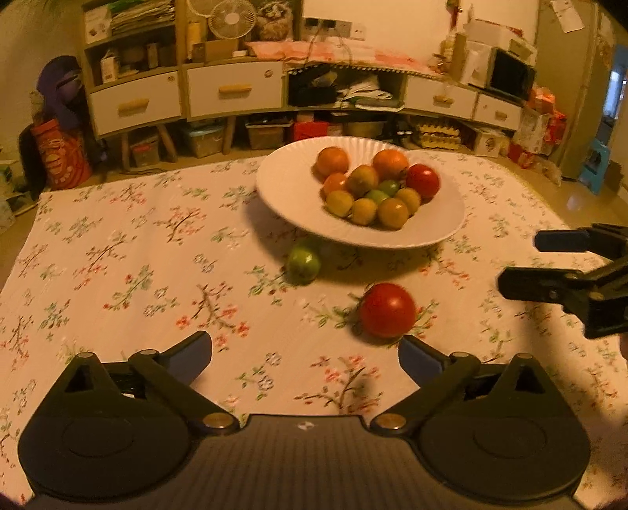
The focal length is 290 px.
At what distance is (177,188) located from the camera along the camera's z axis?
31.3cm

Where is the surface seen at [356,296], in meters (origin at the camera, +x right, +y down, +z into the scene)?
(0.040, 0.021, 0.224)

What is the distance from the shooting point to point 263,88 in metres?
0.94

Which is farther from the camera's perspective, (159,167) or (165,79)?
(159,167)

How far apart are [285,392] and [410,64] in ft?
4.55

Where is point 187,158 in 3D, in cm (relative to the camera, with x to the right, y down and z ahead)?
(-49.4, -46.2, 109.3)

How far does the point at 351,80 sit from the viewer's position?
1052mm

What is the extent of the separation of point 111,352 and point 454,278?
0.29 m

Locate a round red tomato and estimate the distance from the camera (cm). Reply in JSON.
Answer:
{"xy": [387, 310], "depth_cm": 18.2}

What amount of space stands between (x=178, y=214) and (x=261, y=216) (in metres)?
0.09

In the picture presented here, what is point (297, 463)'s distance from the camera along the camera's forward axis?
0.146 feet

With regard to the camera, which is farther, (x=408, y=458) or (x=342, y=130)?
(x=342, y=130)

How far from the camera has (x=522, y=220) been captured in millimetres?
315

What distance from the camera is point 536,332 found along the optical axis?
19.6 cm

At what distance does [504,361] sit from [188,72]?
45.29 inches

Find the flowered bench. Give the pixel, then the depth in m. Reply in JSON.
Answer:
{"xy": [117, 254], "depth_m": 0.237}

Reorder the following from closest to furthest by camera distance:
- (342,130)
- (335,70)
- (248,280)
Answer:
(248,280) → (335,70) → (342,130)

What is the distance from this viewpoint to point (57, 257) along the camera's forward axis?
231 millimetres

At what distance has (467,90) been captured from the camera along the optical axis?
1103mm

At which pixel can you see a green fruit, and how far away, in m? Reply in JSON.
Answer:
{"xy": [303, 265], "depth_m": 0.221}
